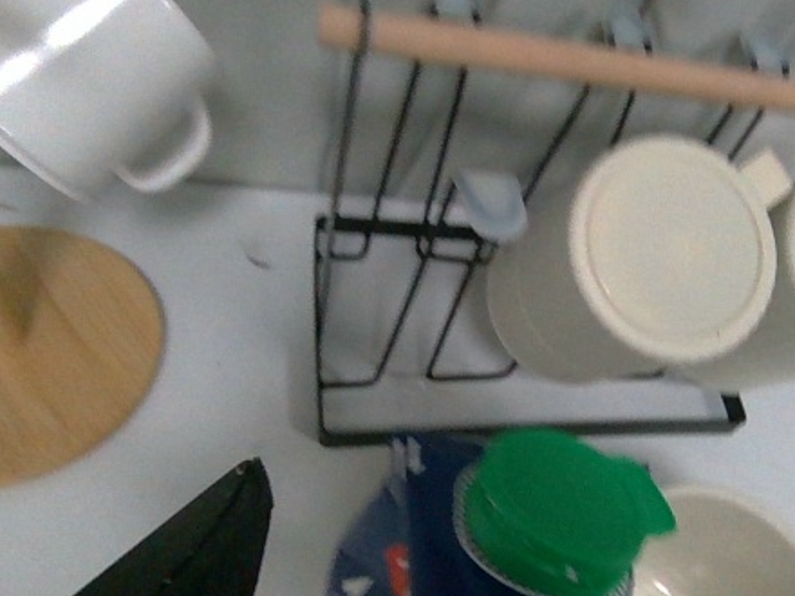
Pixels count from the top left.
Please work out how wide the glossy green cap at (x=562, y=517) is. about 3.0 centimeters
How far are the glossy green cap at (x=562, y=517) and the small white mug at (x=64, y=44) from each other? about 19.9 centimeters
